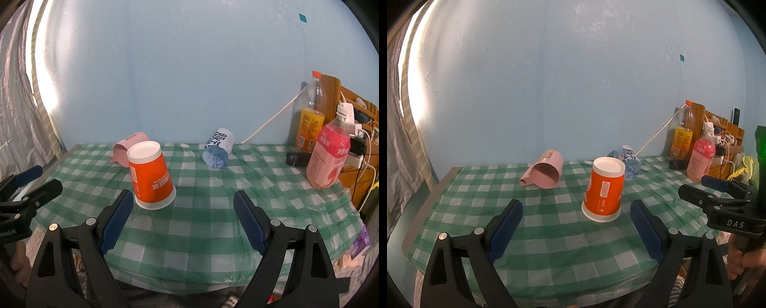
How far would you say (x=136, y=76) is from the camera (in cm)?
39.7

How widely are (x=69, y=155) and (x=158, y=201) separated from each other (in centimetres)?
49.3

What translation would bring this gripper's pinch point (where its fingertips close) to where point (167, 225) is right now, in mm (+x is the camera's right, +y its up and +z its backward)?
(-31, -86, -102)

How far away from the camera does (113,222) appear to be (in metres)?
0.074

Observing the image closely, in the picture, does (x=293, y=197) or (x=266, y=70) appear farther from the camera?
(x=266, y=70)

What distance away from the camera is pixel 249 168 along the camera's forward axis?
1.127 feet

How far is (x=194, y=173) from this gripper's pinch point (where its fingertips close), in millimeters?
224

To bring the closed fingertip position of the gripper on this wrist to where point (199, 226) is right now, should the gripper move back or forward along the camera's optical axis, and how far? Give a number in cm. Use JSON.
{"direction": "forward", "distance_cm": 9.5}

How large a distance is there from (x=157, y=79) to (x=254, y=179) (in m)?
0.383

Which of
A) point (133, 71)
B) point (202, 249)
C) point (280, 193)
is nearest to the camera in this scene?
point (202, 249)

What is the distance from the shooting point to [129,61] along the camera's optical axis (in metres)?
0.372

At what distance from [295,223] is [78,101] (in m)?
0.775

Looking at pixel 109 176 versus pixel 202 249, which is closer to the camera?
pixel 202 249

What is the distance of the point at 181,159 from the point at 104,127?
342mm

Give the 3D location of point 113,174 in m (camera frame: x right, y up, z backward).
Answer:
(-0.193, -0.056, -0.361)

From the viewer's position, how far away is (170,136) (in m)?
0.489

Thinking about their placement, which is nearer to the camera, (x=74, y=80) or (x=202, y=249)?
(x=202, y=249)

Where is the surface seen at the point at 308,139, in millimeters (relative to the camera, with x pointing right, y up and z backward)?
(369, 45, -318)

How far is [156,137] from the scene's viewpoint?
498 mm

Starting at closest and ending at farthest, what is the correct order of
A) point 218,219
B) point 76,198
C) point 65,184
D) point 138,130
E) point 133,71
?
1. point 218,219
2. point 76,198
3. point 65,184
4. point 133,71
5. point 138,130

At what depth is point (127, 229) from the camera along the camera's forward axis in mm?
223

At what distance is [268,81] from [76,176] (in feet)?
2.116

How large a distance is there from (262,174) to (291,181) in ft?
0.274

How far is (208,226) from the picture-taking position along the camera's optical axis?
224 millimetres

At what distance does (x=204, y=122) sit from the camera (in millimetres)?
447

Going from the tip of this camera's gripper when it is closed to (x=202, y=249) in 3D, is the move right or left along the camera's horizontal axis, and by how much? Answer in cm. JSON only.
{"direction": "right", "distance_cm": 2.6}

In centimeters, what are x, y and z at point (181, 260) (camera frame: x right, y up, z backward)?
(-0.5, -15.6, -17.4)
